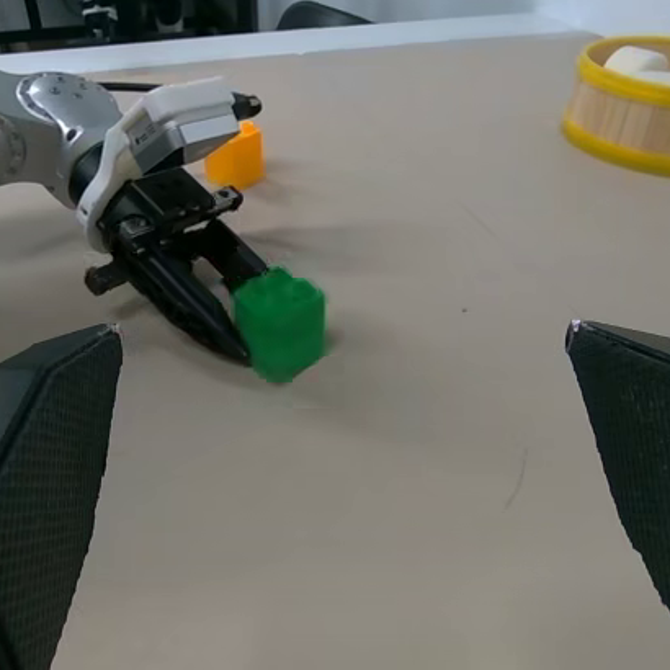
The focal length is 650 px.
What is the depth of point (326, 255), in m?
0.39
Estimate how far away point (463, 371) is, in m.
0.30
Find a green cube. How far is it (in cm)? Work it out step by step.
Position in the image: (280, 311)
Endpoints: (279, 268), (279, 381)
Size in pixels = 381 - 268 = 113 px
True size ≈ 5.2 cm
Distance = focal length × true size / size in pixels = 650 × 5.2 / 113 = 29.9 cm
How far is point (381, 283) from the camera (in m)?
0.37
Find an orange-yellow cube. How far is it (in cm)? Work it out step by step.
Position in the image: (236, 164)
Endpoints: (218, 183), (260, 143)
Size in pixels = √((260 - 218)² + (183 - 143)²) = 58 px
True size ≈ 4.2 cm
Distance = focal length × true size / size in pixels = 650 × 4.2 / 58 = 47.1 cm
